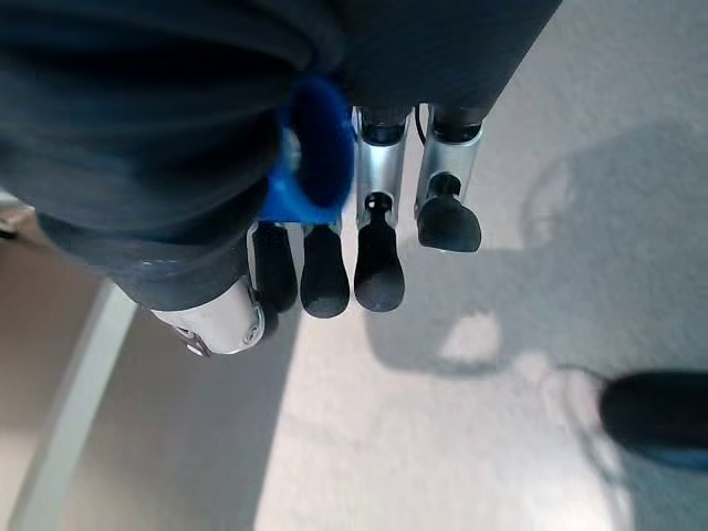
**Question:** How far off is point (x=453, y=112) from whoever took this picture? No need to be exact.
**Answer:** Looks like 4 in.

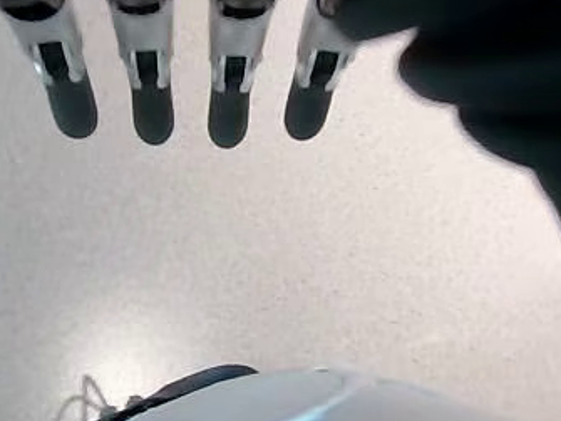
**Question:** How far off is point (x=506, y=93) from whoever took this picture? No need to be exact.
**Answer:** Looks like 3 in.

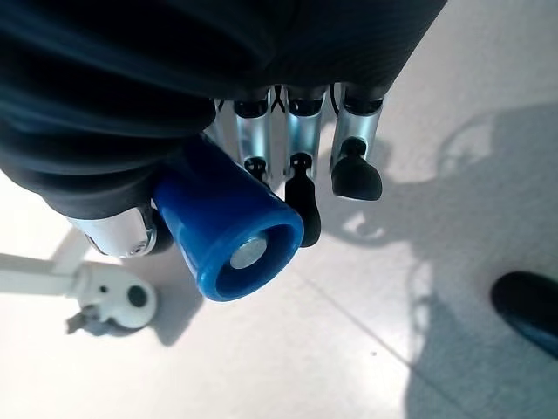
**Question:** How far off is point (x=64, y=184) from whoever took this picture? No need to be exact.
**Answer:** Looks like 3 in.

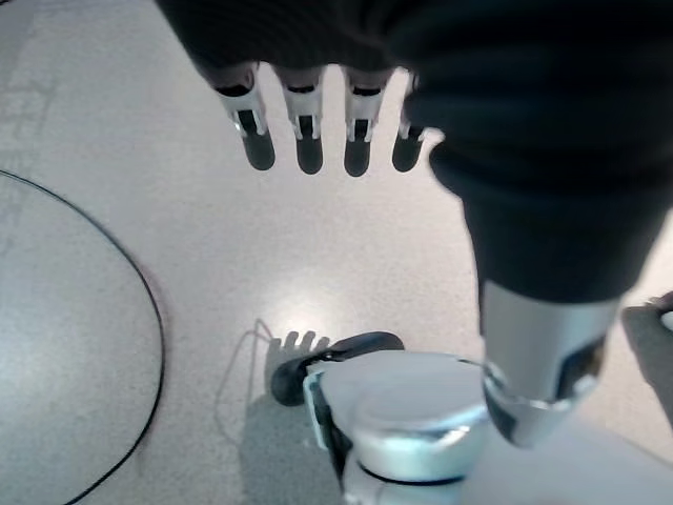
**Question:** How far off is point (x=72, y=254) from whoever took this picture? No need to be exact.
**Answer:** Looks like 16 in.

